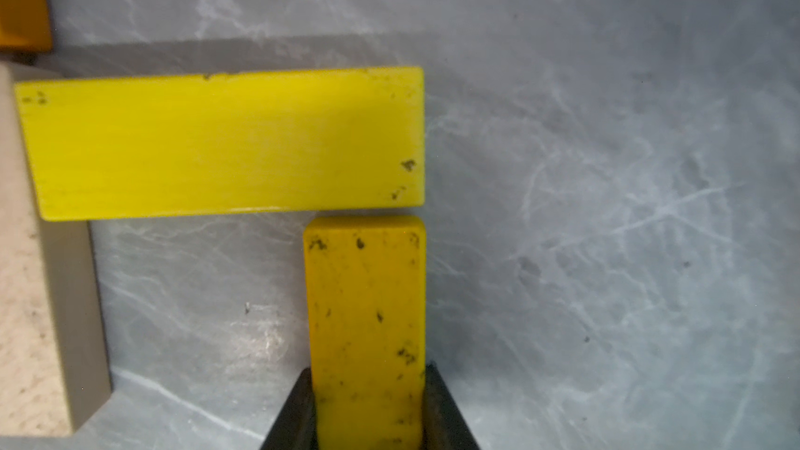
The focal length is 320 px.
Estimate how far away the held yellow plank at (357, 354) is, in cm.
8.1
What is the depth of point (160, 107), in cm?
7.3
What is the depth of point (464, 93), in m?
0.087
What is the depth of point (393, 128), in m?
0.073
